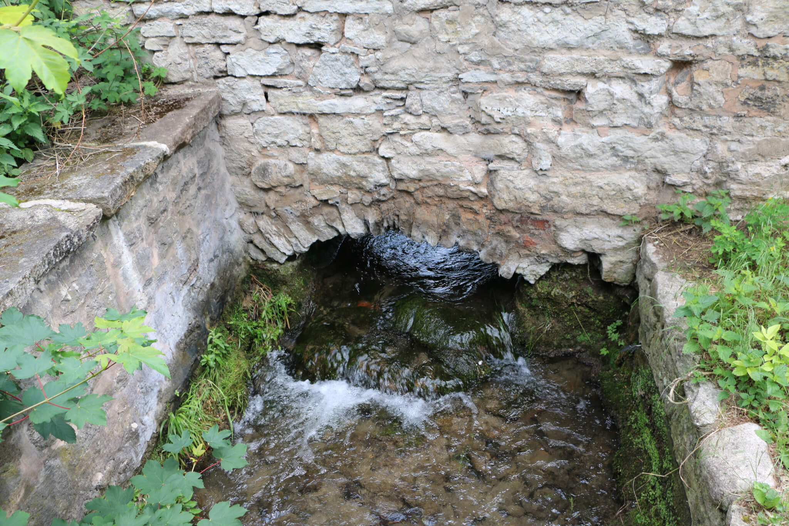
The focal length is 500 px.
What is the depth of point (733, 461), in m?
1.810
